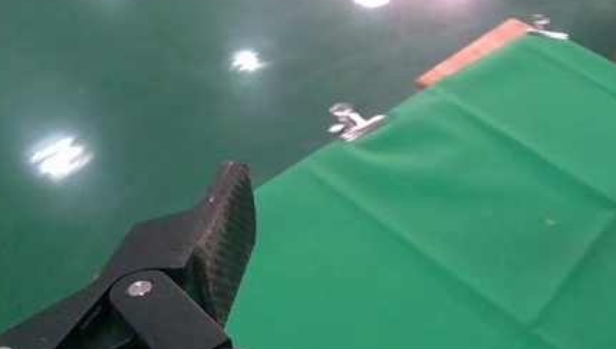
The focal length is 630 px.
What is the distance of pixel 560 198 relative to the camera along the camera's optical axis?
2.659ft

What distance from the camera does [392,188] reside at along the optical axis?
2.557 feet

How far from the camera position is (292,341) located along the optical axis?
60.5 cm

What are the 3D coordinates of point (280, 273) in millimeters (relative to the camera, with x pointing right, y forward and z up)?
(-25, 665, -102)

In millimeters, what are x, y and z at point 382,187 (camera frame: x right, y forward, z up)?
(95, 777, -16)

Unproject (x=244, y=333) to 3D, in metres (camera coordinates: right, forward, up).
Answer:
(-0.055, 0.607, -0.148)

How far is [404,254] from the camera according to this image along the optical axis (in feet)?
2.31

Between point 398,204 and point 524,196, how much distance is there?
182mm

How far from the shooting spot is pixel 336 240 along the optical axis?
2.326ft

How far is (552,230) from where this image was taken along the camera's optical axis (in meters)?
0.77

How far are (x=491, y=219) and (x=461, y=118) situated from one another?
191 millimetres

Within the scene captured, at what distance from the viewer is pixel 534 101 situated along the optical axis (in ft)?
3.15

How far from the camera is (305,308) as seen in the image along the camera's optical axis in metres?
0.63

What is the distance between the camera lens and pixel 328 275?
67.0 centimetres
